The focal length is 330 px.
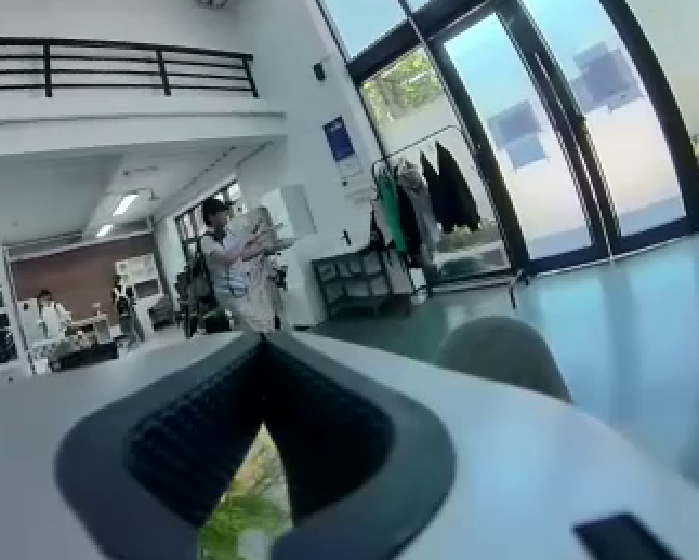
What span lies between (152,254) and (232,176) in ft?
9.199

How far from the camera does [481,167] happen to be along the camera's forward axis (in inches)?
120.57

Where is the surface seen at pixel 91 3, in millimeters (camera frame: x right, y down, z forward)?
(-2992, -3137, 2121)

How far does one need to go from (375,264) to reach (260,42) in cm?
341.5

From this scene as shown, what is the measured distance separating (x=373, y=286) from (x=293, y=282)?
0.966 m

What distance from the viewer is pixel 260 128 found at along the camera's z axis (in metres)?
3.641

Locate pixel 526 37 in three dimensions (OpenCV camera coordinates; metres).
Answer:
(1.747, -1.984, 2.354)

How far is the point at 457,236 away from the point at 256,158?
117.32 inches

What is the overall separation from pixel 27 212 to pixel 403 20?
20.154 feet

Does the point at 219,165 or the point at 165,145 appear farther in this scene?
the point at 219,165

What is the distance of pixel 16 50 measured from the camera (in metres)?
1.589

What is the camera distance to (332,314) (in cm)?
417.5

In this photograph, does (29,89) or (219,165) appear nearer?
(29,89)

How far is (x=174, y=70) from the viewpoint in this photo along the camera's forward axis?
9.717 ft

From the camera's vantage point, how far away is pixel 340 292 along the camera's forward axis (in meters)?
4.124

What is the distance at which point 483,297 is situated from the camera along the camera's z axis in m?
3.211

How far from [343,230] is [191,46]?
3.176m

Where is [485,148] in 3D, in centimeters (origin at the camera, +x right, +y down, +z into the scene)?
(137.4, -118.7, 301.0)

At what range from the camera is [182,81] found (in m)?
3.065

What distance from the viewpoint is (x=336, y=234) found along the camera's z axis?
158.52 inches

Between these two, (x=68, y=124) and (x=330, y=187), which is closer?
(x=68, y=124)

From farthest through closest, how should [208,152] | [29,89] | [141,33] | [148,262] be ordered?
[148,262] > [208,152] > [141,33] > [29,89]

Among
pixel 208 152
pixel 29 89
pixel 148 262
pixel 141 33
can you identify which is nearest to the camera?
pixel 29 89
